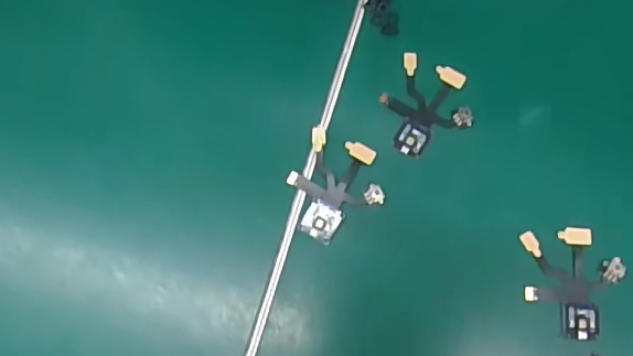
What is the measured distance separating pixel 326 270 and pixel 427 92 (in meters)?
0.072

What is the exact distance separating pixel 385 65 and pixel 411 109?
0.019 meters

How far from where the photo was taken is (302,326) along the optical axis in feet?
0.645

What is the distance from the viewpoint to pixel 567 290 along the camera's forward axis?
0.639 ft

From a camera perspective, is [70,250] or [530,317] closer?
[530,317]

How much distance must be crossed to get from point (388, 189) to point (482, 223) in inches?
1.30

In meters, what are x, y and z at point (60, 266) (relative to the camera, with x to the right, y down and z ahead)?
(-0.226, 0.078, 0.550)

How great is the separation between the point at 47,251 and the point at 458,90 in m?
0.433

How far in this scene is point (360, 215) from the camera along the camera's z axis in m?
0.204

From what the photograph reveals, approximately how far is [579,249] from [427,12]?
0.326 ft

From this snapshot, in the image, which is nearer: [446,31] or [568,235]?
[568,235]

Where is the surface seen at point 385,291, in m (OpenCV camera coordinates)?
(0.023, 0.037, 0.200)

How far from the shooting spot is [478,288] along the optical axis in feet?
0.650

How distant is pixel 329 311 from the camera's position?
0.650 ft

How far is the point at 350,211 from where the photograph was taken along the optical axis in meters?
0.204

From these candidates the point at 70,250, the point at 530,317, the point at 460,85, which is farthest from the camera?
the point at 70,250

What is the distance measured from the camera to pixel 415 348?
19.6cm

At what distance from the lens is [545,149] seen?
210 mm

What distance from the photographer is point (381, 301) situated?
7.84 inches

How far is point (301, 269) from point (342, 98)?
2.43 inches

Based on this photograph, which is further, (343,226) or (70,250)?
(70,250)

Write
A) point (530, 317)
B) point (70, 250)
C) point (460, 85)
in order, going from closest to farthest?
point (530, 317)
point (460, 85)
point (70, 250)

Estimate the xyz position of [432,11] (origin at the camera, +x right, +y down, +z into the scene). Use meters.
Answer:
(0.043, -0.061, 0.226)
